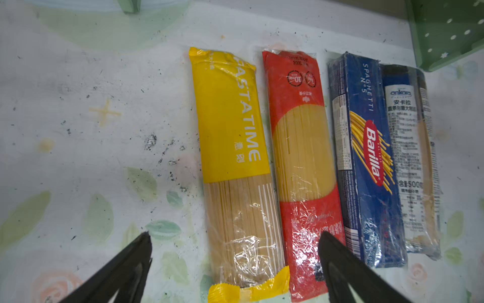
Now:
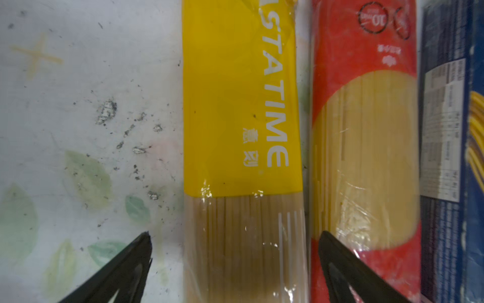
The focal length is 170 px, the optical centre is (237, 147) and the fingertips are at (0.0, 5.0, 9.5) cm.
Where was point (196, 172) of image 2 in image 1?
[211, 168]
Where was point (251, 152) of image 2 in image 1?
[240, 154]
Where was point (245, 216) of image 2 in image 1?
[240, 189]
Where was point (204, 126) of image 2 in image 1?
[212, 143]
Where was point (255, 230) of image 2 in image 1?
[247, 196]
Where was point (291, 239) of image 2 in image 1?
[266, 199]
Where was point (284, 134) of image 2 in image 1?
[256, 143]
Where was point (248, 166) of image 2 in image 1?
[239, 162]
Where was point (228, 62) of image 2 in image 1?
[222, 108]
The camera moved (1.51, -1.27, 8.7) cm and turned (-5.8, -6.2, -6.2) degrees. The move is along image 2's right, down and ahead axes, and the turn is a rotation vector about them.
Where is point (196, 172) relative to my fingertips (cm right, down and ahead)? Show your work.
Match in image 1: (211, 168)
Lens distortion: small
Corrected for the turn = (211, 168) rotated by (5.8, 6.2, 6.2) degrees = (229, 149)
Disparity in x = 229 − 196 = 33 px
Pixels from centre = 229 − 237 = -8 px
Depth = (focal length × move right − pixels from centre × move ahead) / disparity = (170 × 1.51 − (-8) × 8.7) / 33 = (256.7 − (-69.6)) / 33 = 326.3 / 33 = 9.9 cm
Right of the camera = (x − centre x) × depth / focal length = (196 − 237) × 9.9 / 170 = -2.4 cm
Down from the camera = (y − centre y) × depth / focal length = (172 − 147) × 9.9 / 170 = 1.5 cm
Offset = (right, down, depth) − fingertips = (-2.4, 1.5, 9.9) − (0.0, 5.0, 9.5) = (-2.4, -3.5, 0.4) cm
Between the fingers? no
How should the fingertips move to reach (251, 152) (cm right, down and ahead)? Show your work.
Match in image 1: (240, 154)
Lens distortion: small
Corrected for the turn = (240, 154) rotated by (5.8, 6.2, 6.2) degrees = (259, 138)
Disparity in y = 138 − 152 = -14 px
Pixels from centre = 138 − 147 = -9 px
Depth = (focal length × move down − pixels from centre × move ahead) / disparity = (170 × (-1.27) − (-9) × 8.7) / (-14) = (-215.9 − (-78.3)) / (-14) = -137.6 / (-14) = 9.8 cm
Right of the camera = (x − centre x) × depth / focal length = (251 − 237) × 9.8 / 170 = 0.8 cm
Down from the camera = (y − centre y) × depth / focal length = (152 − 147) × 9.8 / 170 = 0.3 cm
Offset = (right, down, depth) − fingertips = (0.8, 0.3, 9.8) − (0.0, 5.0, 9.5) = (0.8, -4.7, 0.3) cm
Between the fingers? no
